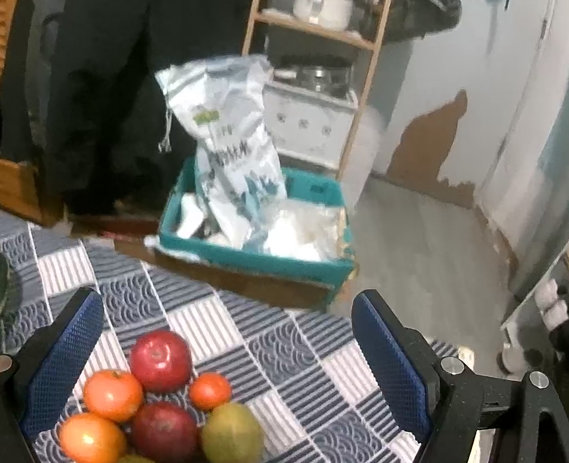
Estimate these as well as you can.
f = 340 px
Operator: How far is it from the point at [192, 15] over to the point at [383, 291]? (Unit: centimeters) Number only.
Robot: 99.0
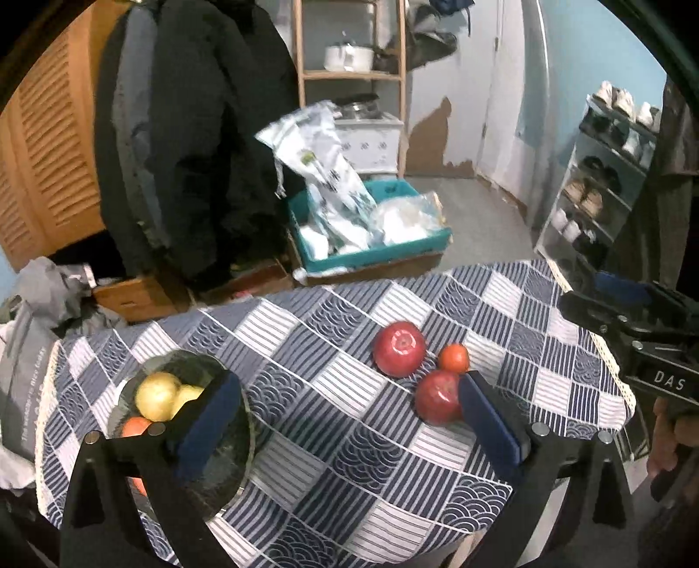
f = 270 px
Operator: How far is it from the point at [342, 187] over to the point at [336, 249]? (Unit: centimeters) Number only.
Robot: 15.6
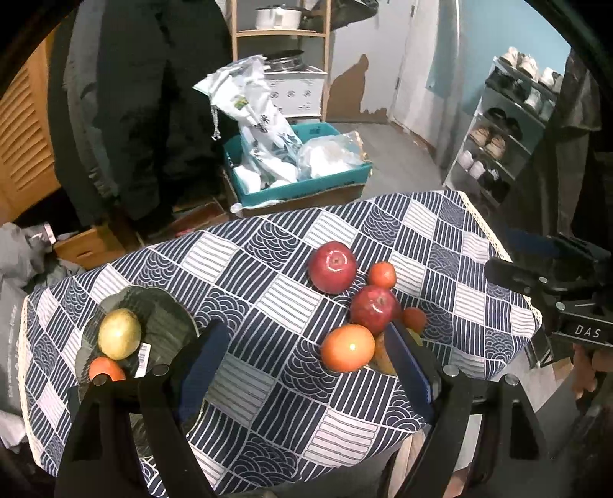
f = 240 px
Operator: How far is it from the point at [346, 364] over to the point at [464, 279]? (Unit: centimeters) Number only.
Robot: 31.1
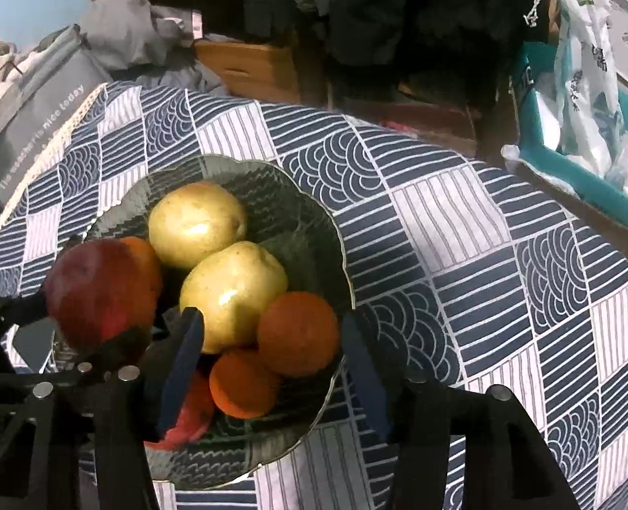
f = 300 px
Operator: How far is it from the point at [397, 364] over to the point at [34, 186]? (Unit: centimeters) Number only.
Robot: 48.9
